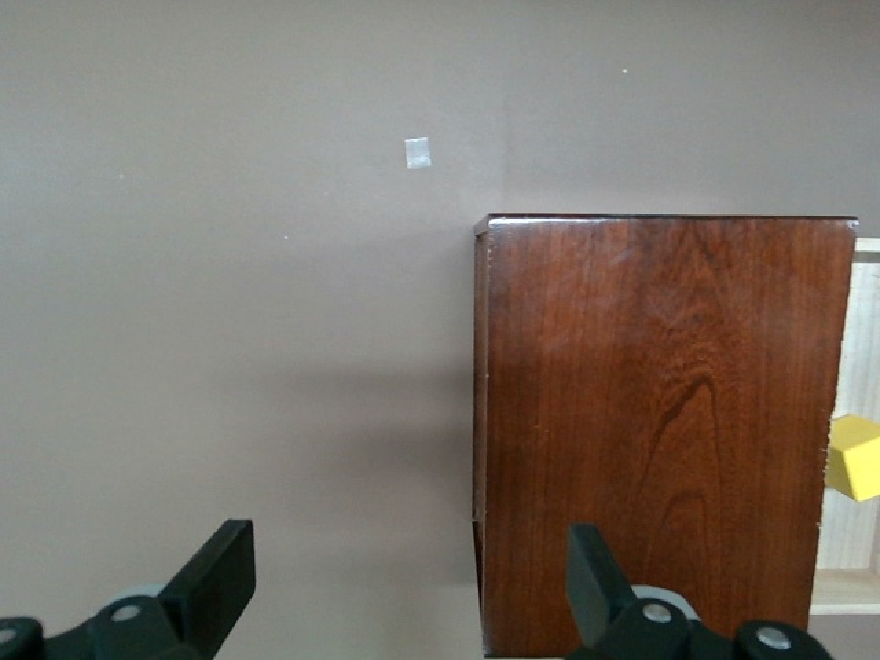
Q1. Is the block @ <854, 453> still farther away than 40 cm along the line the tool tip is pointing?
A1. Nope.

Q2. how far left or right do the fingers have to go to be in line with the block @ <854, 453>
In cm, please. Tell me briefly.
A2. The side-to-side move that centers the gripper on the block @ <854, 453> is 35 cm right.

